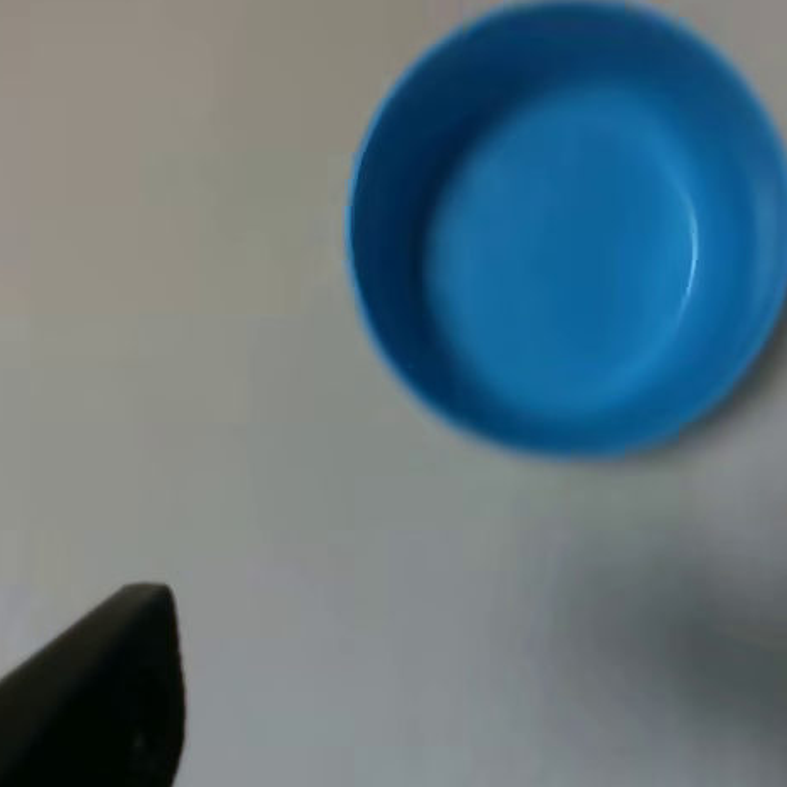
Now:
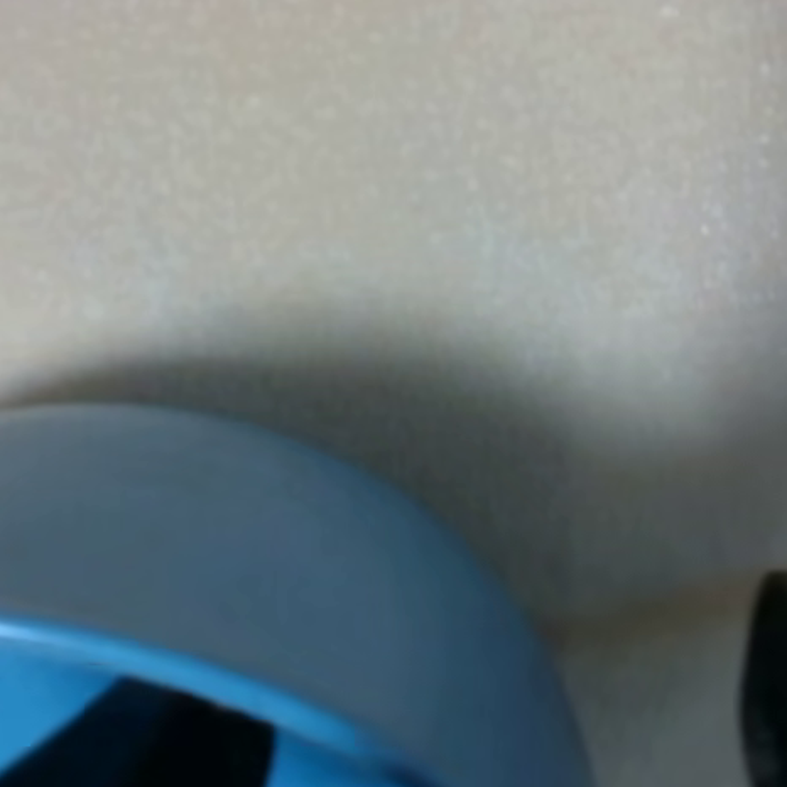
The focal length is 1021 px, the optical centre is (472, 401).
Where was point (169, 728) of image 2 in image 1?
on the gripper
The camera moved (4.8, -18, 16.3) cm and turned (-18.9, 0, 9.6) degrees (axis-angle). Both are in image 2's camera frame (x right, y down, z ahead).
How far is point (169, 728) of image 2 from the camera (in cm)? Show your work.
In image 1: it moves with the camera, so can't triangulate
Depth ≈ 9.1 cm
